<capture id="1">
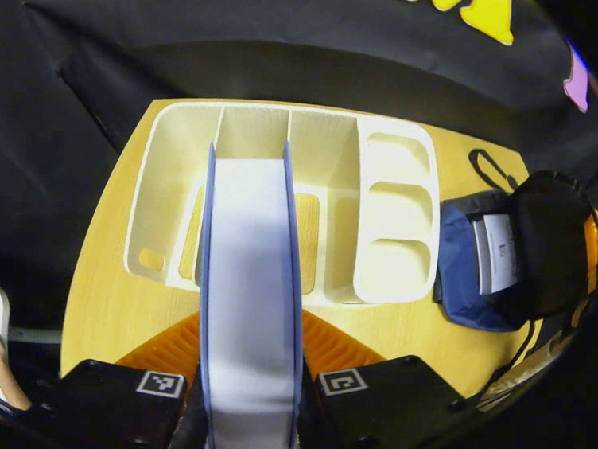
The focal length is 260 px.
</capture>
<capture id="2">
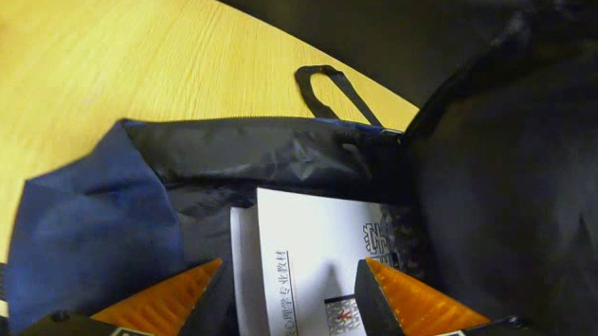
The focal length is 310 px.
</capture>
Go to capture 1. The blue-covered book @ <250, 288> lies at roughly 10.9 cm from the camera.
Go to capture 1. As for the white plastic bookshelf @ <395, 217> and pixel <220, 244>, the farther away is the white plastic bookshelf @ <395, 217>.
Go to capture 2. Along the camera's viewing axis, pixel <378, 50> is 38.6 cm out.
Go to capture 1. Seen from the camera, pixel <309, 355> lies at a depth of 9.6 cm.
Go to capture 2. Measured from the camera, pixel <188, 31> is 25.5 cm away.
